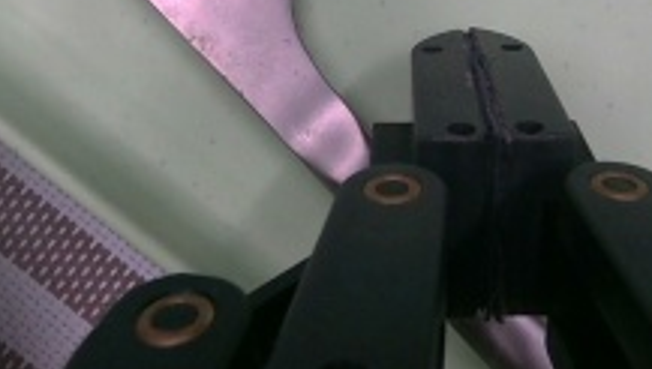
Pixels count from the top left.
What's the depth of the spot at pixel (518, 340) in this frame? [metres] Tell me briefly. Maybe 0.10m.
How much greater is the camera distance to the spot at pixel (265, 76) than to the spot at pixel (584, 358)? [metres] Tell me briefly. About 0.04m further away.
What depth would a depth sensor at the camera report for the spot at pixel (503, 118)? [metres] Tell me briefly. 0.08m, roughly.
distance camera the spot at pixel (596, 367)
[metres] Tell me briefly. Looks like 0.07m.
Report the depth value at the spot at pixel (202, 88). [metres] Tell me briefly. It's about 0.11m away.
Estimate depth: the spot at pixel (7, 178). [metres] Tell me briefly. About 0.12m from the camera.
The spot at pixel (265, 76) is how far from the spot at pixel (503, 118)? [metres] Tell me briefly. Somewhere around 0.05m.
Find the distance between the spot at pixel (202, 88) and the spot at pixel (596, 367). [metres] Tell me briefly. Estimated: 0.08m.
